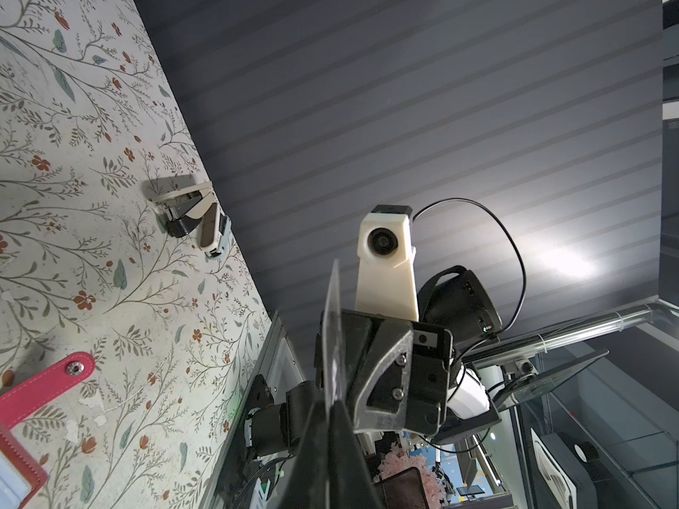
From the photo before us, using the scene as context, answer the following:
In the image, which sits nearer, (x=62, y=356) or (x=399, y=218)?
(x=399, y=218)

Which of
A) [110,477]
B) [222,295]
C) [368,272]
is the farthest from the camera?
[222,295]

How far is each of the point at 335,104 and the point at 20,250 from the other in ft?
1.766

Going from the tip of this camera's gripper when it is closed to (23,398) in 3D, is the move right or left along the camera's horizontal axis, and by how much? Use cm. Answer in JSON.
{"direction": "left", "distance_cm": 21.6}

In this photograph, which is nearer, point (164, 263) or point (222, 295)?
point (164, 263)

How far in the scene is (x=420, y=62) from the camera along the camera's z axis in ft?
1.898

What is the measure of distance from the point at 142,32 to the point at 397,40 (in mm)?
471

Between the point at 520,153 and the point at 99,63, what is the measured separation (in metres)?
0.755

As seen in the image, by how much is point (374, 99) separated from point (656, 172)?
62.9 cm

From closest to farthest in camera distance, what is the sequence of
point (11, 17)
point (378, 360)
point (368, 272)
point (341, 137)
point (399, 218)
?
point (378, 360) < point (399, 218) < point (368, 272) < point (11, 17) < point (341, 137)

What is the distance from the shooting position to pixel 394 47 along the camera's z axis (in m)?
0.569

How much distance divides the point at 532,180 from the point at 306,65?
537mm

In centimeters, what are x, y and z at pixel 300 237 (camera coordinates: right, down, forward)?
(-9.5, -3.8, 67.7)

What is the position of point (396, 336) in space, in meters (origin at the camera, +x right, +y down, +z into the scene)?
(0.034, 0.047, 0.175)

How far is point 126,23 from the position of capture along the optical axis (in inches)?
17.69

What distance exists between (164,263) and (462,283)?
366 millimetres

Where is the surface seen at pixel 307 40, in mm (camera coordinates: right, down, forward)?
(-66, -397, 562)

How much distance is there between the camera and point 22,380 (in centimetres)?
19.4

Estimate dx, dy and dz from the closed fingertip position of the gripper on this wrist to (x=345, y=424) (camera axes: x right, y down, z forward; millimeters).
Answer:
(6, -5, -13)

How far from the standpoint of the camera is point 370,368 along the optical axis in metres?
0.150

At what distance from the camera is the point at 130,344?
0.949ft

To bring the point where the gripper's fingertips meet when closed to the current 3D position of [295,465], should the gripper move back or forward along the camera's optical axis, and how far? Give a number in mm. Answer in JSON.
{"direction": "back", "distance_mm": 26}

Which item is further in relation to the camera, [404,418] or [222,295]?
[222,295]

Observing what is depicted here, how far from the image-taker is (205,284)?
0.456 m

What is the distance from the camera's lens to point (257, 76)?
0.578m

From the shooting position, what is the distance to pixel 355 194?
2.136 feet

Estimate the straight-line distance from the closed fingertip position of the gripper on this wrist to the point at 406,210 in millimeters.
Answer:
131
